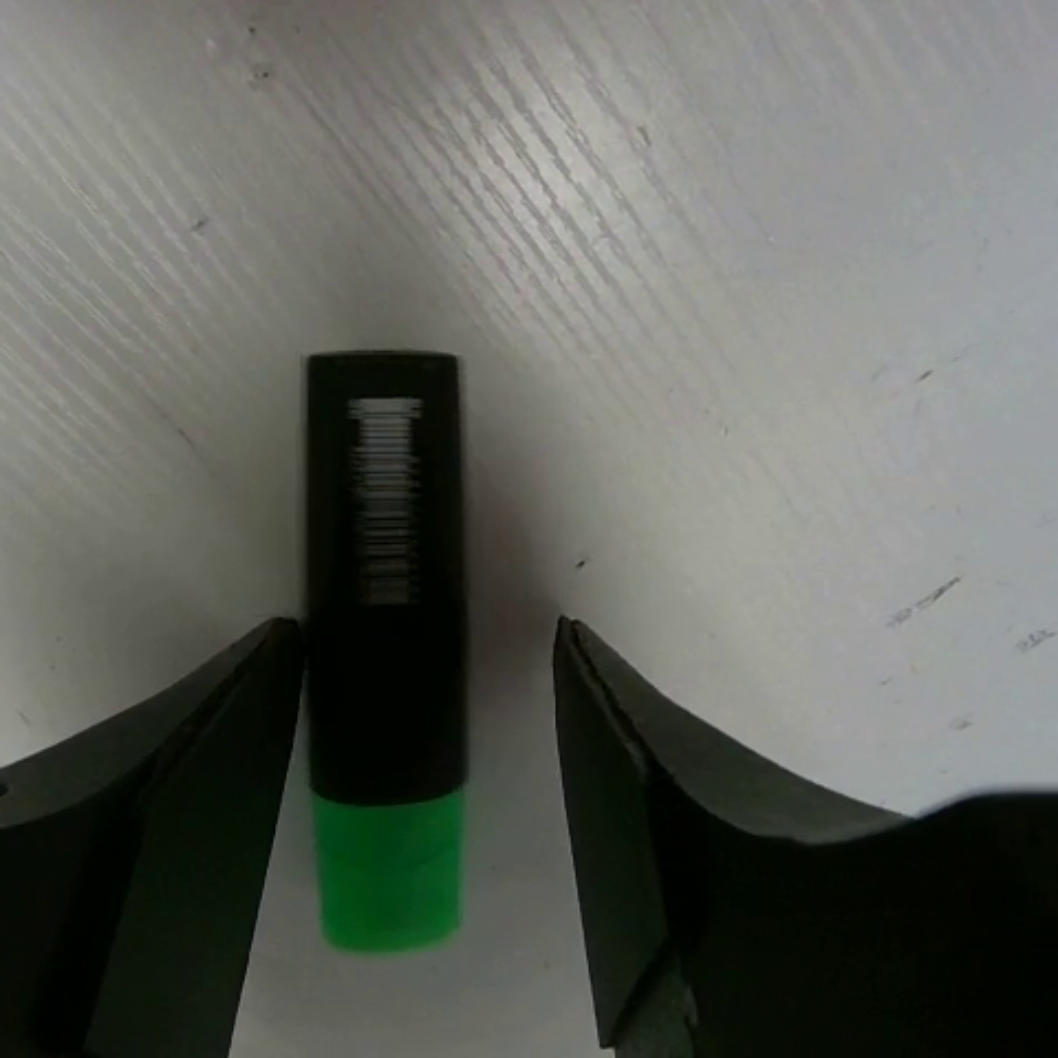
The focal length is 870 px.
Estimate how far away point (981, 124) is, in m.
0.132
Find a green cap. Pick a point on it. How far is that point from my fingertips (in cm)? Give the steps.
Where the fingertips would meet: pixel (424, 638), depth ≈ 14.9 cm
Green cap: pixel (389, 860), depth ≈ 14.8 cm
Ahead = object depth - fingertip depth = 14.8 - 14.9 = -0.1 cm
Right of the fingertips ≈ -0.6 cm
Down from the fingertips ≈ 3.8 cm
Straight-line distance = sqrt(ahead^2 + right^2 + down^2) = sqrt((-0.1)^2 + (-0.6)^2 + 3.8^2) = 3.8 cm
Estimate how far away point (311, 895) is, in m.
0.168
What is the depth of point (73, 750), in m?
0.088
